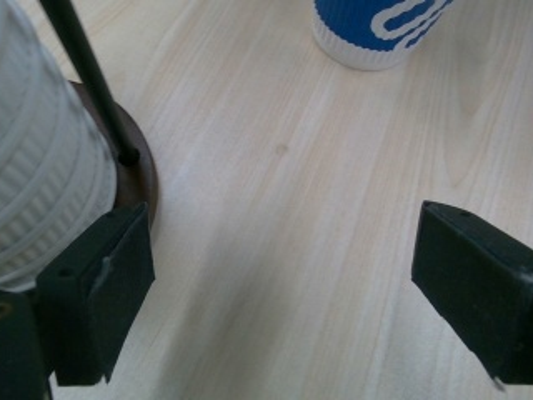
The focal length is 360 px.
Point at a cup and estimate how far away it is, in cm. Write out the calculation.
Pixel: (368, 30)
Opposite edges: (315, 35), (425, 35)
Span in the image = 425 - 315 = 110 px
Real span ~ 5.3 cm
Depth = focal length * real span / span in the image = 360 * 5.3 / 110 = 17.3 cm
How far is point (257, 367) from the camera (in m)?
0.134
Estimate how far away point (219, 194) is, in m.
0.158
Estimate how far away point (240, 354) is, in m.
0.136
